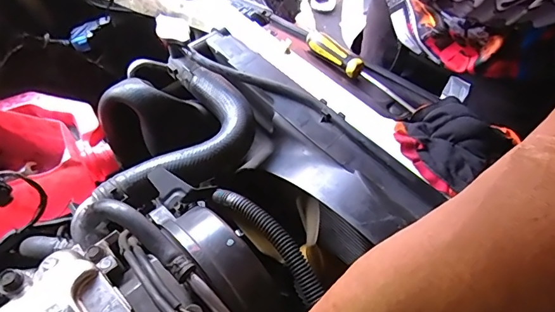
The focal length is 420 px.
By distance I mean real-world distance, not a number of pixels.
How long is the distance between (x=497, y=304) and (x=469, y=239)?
2.6 centimetres

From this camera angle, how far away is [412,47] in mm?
642

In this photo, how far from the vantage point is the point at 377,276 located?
7.25 inches

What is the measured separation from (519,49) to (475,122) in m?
0.109

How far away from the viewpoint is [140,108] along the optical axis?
0.573m

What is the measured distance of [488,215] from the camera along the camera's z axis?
0.166 meters

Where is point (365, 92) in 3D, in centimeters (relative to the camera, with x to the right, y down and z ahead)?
(13.3, -9.6, 63.2)

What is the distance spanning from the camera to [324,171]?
0.480 m

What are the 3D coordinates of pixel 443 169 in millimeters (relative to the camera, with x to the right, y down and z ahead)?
(198, 16, 499)

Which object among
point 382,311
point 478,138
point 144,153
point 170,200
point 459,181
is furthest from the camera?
point 144,153

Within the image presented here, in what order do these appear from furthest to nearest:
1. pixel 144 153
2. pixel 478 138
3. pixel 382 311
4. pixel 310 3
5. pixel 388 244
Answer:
1. pixel 310 3
2. pixel 144 153
3. pixel 478 138
4. pixel 388 244
5. pixel 382 311

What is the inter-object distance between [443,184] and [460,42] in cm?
20.8

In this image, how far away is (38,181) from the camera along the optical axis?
20.96 inches

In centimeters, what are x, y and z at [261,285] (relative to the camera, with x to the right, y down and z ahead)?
(-1.4, 12.0, 38.9)

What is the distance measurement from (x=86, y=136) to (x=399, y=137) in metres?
0.444

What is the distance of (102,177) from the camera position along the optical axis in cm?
60.4

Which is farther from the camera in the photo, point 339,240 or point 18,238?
point 339,240

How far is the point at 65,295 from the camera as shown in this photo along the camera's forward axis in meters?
0.308

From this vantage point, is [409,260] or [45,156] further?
[45,156]

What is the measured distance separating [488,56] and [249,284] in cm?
42.9

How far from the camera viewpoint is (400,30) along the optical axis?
25.16 inches

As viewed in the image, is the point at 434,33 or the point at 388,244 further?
the point at 434,33

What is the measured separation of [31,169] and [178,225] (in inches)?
14.75
